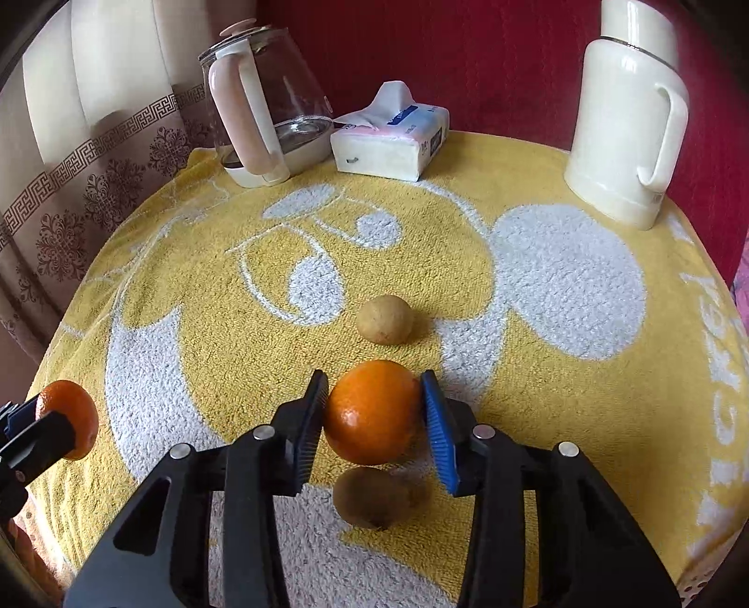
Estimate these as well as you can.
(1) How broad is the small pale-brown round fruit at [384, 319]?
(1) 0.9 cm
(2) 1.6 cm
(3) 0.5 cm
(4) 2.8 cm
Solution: 4
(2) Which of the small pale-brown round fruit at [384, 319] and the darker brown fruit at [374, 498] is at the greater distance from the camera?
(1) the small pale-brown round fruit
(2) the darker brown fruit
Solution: 1
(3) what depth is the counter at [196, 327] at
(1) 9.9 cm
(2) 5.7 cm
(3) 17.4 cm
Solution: 3
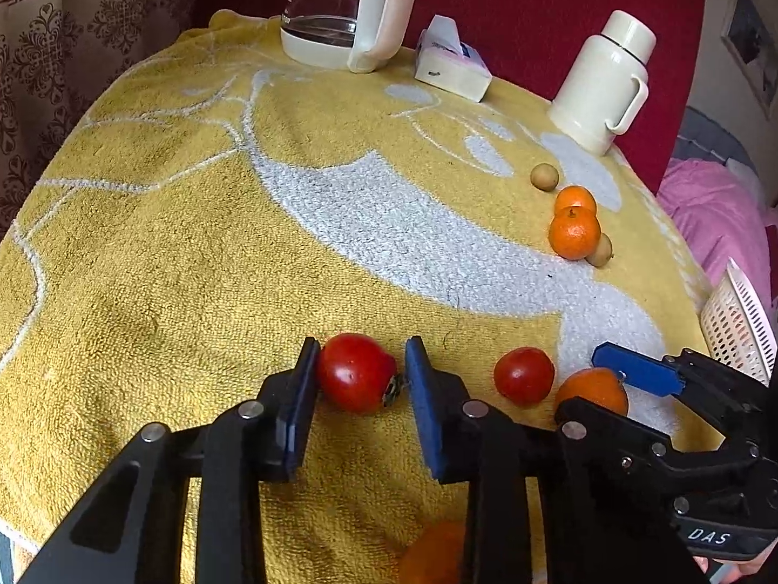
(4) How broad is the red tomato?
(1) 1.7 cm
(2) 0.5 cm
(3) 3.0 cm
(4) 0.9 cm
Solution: 3
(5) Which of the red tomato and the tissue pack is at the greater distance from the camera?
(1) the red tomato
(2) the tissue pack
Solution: 2
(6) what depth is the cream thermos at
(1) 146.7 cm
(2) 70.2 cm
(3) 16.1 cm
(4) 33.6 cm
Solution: 4
